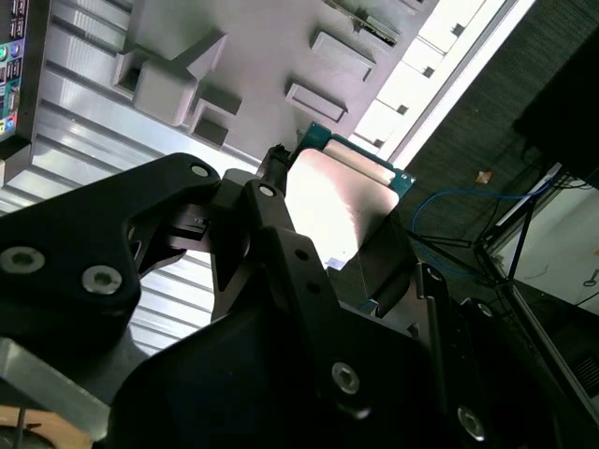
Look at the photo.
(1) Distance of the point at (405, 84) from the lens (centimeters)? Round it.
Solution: Roughly 34 cm.
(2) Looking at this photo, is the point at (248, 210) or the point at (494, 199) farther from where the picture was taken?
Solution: I'd go with the point at (494, 199).
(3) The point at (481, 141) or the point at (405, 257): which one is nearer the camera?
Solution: It's the point at (405, 257).
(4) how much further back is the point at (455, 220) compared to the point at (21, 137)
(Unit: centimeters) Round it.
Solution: That's about 108 cm.
